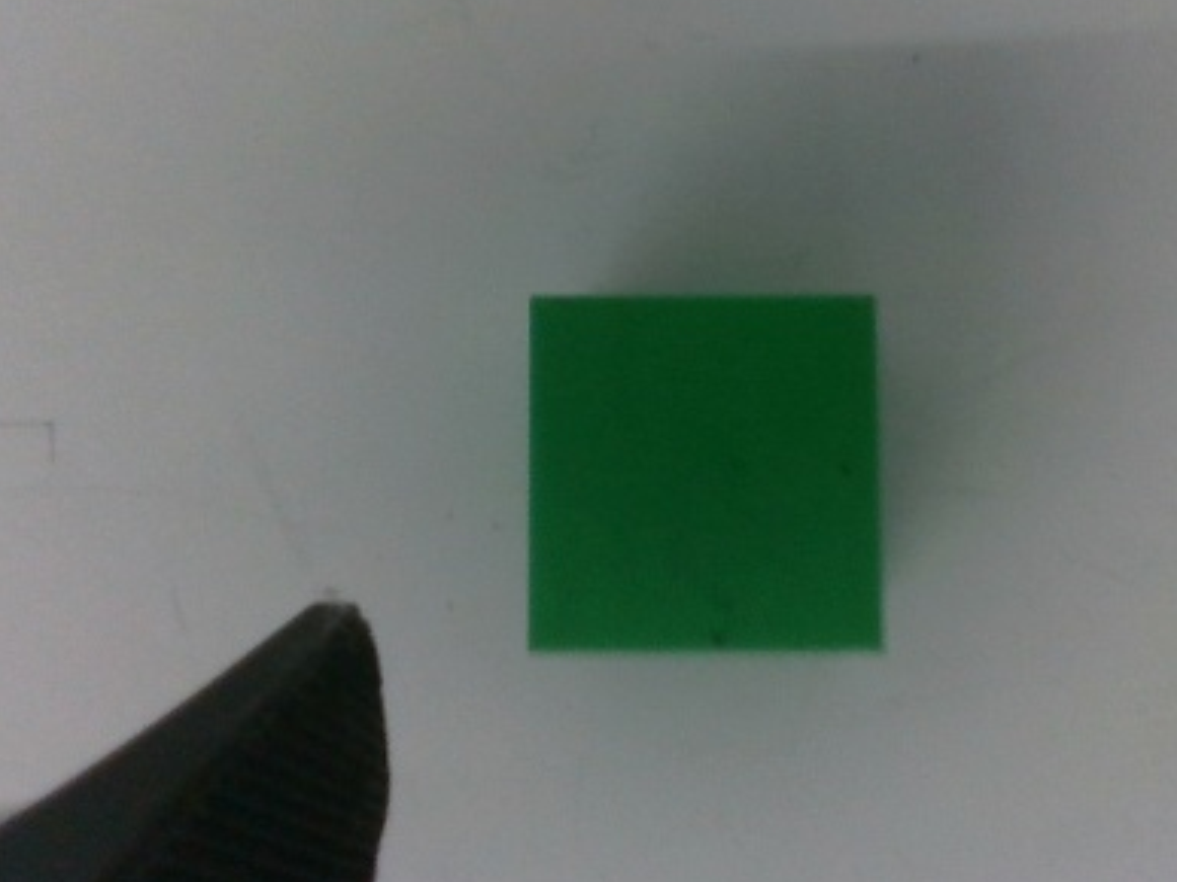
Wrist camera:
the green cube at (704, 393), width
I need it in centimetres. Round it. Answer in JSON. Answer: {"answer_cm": 5}
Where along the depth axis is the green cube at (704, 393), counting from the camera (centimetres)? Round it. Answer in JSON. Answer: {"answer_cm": 19}
